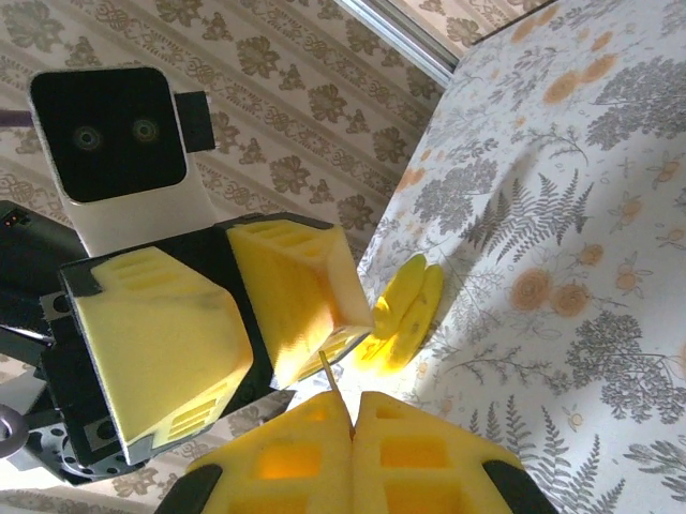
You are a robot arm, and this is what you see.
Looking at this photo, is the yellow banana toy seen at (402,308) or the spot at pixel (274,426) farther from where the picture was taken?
The yellow banana toy seen at (402,308)
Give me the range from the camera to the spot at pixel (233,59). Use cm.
66.6 centimeters
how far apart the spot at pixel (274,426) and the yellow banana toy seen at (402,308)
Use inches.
14.8 inches
